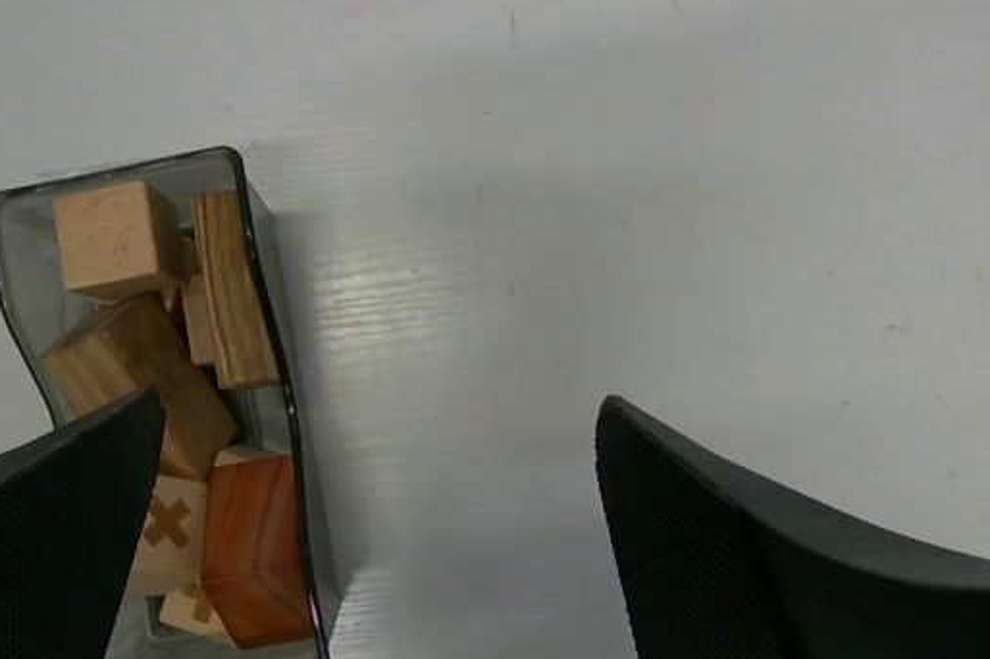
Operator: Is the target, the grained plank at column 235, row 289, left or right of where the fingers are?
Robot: Confirmed: left.
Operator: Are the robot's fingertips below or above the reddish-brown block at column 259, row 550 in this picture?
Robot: The robot's fingertips appear above the reddish-brown block at column 259, row 550 in the picture.
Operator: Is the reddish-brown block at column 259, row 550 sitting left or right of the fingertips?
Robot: Going by the photo, left.
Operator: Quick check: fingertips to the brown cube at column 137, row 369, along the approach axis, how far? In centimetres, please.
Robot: Estimated 5.5 centimetres.
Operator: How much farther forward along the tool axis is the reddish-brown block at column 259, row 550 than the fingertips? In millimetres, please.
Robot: About 8 millimetres along the axis.
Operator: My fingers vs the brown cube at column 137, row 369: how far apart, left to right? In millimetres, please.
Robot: Should be 78 millimetres to the left.
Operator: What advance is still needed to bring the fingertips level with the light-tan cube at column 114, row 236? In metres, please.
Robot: 0.082 metres from the fingertips.
